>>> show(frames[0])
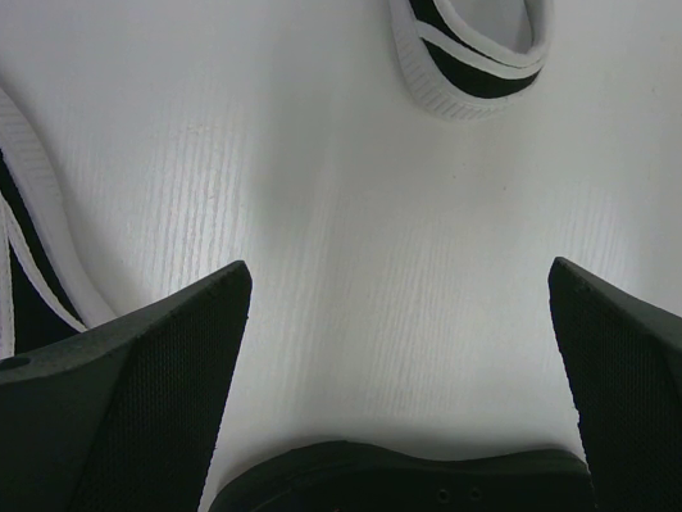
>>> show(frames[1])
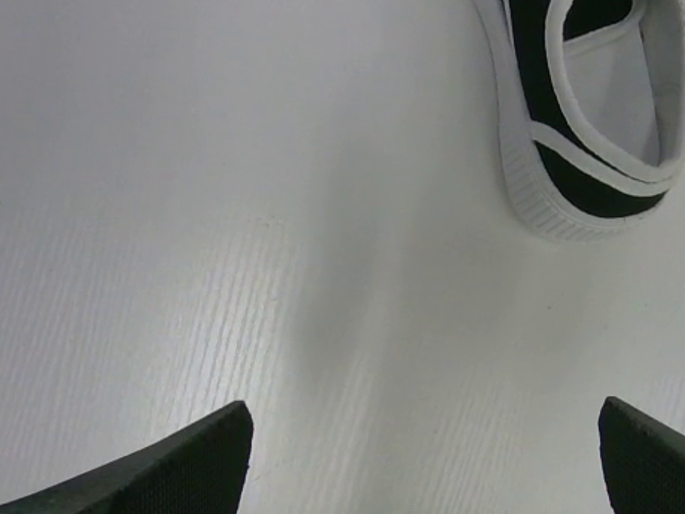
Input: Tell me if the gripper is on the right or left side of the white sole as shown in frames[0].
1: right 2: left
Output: 1
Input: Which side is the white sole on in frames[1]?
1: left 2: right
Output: 2
